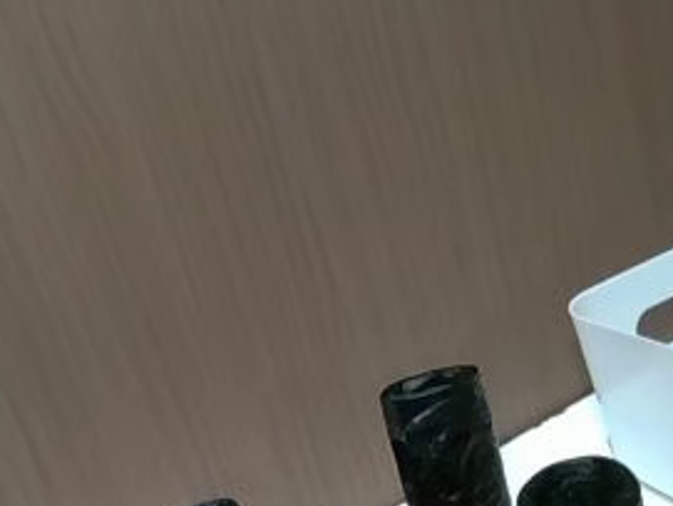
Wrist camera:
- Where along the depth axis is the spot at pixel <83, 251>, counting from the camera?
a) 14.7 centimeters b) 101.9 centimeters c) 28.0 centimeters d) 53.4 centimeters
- d) 53.4 centimeters
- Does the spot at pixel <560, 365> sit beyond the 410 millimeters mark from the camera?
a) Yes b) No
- a) Yes
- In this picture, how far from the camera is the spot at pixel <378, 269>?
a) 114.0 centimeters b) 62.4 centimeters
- b) 62.4 centimeters
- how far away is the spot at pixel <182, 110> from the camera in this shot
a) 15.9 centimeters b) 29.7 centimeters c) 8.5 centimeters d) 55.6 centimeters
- d) 55.6 centimeters
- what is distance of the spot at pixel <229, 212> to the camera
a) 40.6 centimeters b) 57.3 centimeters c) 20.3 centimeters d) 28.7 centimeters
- b) 57.3 centimeters
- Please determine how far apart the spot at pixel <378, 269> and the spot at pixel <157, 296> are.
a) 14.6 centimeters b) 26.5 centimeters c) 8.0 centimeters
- a) 14.6 centimeters
